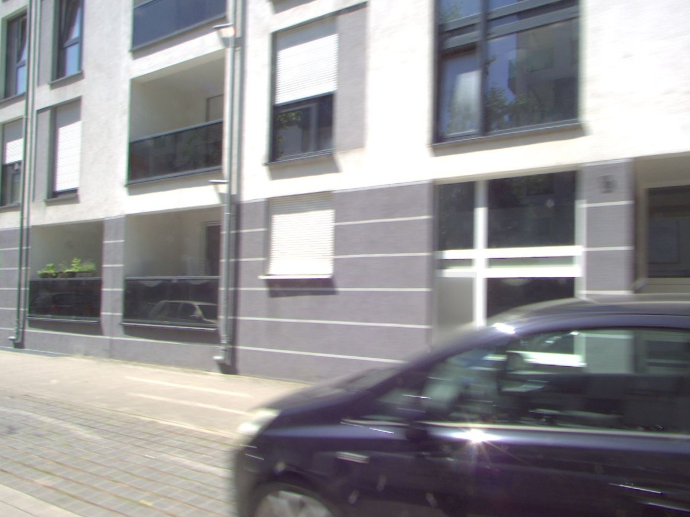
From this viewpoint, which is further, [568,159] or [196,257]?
[196,257]

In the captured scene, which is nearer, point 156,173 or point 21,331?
point 156,173

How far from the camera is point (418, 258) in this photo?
745 centimetres

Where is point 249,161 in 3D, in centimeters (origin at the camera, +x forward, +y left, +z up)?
(940, 171, 167)

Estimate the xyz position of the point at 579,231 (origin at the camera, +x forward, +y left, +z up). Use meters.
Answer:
(6.36, -2.91, 0.32)

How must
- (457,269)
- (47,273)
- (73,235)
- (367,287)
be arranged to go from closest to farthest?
(457,269) < (367,287) < (47,273) < (73,235)

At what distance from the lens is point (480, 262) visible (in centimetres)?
709

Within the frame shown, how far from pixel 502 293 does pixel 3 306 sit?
12.9 m

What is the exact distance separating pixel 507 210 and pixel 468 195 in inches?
98.2

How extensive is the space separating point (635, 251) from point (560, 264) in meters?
0.90

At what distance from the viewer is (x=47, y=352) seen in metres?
11.9

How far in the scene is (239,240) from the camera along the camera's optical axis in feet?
30.8

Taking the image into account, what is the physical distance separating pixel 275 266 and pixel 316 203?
1302 mm

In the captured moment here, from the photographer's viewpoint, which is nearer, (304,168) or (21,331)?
(304,168)

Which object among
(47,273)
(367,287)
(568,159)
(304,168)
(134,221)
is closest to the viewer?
(568,159)

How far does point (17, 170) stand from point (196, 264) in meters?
6.35

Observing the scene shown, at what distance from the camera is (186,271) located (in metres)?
12.3

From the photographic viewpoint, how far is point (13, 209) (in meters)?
13.9

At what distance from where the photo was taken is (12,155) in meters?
14.4

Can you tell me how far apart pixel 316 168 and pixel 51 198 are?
7.98m

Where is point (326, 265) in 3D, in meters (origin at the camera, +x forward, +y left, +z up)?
(8.41, 0.29, -0.11)

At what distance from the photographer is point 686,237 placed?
35.0ft

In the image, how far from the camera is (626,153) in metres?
6.12
